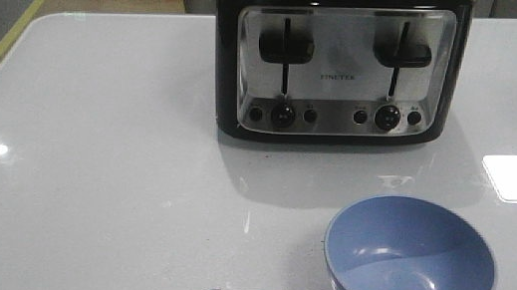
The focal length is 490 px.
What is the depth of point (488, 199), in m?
0.52
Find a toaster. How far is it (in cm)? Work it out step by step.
Position in the image: (331, 70)
Endpoints: (216, 72), (457, 72)
Apparent size = 457 − 216 = 241 px
Actual size ≈ 25.1 cm
Distance from the camera = focal length × actual size ÷ apparent size = 490 × 25.1 ÷ 241 = 51.0 cm
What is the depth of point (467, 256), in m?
0.41
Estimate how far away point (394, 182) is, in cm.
53.4
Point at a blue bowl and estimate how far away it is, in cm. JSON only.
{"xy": [406, 261], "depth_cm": 44.6}
